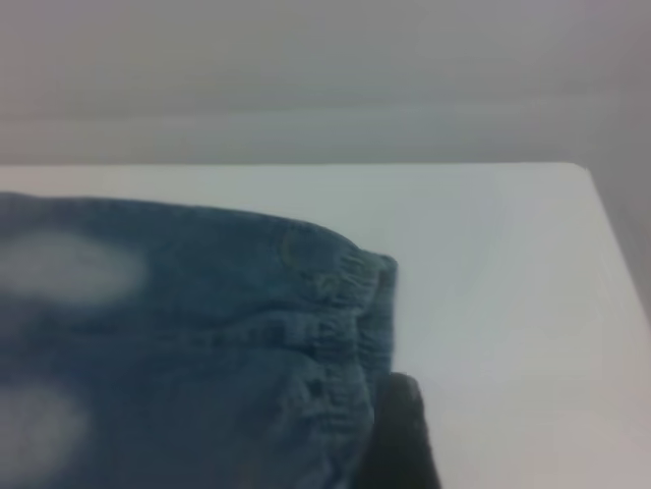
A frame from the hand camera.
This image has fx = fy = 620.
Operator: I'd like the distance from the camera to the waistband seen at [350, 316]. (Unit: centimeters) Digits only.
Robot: 57.9
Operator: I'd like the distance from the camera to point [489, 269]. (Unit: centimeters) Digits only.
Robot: 63.1
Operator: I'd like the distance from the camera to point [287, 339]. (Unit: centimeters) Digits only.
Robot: 55.9
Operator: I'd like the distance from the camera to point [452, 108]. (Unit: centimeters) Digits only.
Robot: 77.9
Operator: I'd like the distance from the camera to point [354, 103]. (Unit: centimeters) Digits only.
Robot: 77.6
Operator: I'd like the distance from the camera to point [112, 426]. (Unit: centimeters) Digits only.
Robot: 50.7
